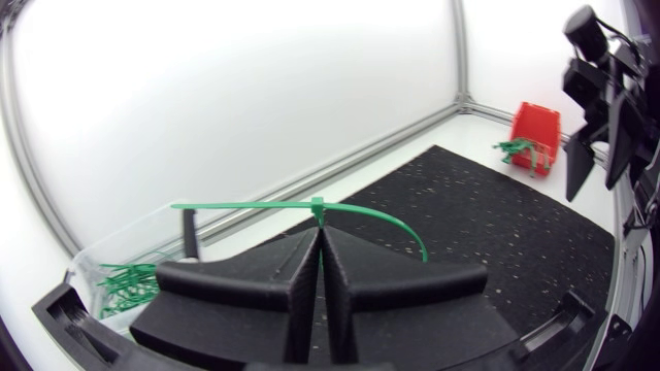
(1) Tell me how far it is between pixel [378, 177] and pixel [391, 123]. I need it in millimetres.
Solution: 212
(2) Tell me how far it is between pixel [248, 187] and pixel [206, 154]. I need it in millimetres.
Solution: 125
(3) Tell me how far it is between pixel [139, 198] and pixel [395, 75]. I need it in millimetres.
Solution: 724
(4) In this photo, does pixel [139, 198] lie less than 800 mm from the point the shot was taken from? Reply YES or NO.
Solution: YES.
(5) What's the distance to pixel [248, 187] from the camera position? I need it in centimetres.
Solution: 51.7
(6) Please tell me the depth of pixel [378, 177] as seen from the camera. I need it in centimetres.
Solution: 55.0
